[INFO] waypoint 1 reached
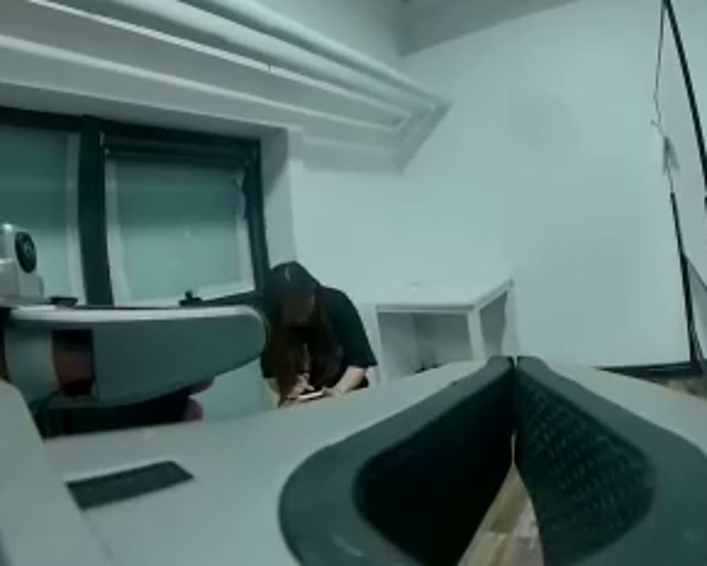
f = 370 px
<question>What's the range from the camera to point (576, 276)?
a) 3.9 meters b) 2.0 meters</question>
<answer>b</answer>
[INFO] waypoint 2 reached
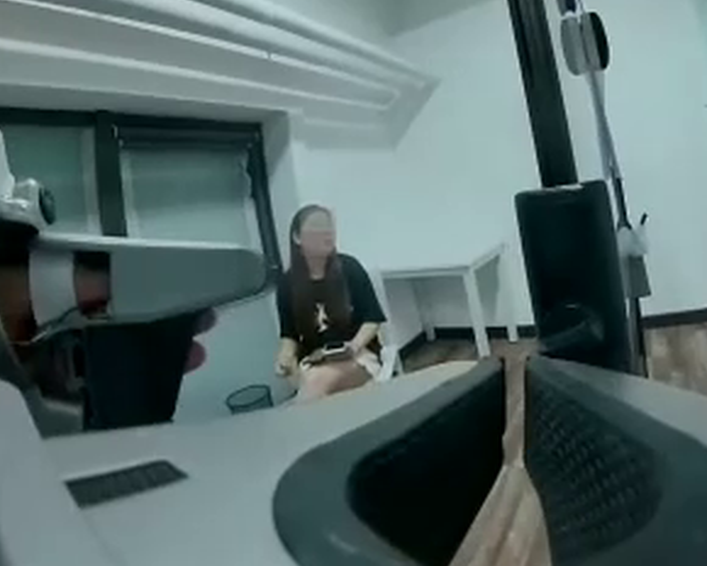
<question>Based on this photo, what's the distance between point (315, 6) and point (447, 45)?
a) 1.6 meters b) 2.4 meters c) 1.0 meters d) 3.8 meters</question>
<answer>c</answer>
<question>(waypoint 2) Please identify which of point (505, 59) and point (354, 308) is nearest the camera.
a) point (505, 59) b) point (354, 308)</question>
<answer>b</answer>
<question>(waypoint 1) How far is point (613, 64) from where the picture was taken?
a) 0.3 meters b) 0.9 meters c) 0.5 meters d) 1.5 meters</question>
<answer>d</answer>
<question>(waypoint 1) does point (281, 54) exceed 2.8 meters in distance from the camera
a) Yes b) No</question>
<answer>b</answer>
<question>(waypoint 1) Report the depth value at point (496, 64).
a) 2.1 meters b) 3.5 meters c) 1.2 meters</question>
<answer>a</answer>
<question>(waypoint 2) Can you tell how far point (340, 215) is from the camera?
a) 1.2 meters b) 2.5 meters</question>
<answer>b</answer>
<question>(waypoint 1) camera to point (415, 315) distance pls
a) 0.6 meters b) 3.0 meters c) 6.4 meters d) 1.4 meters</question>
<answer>b</answer>
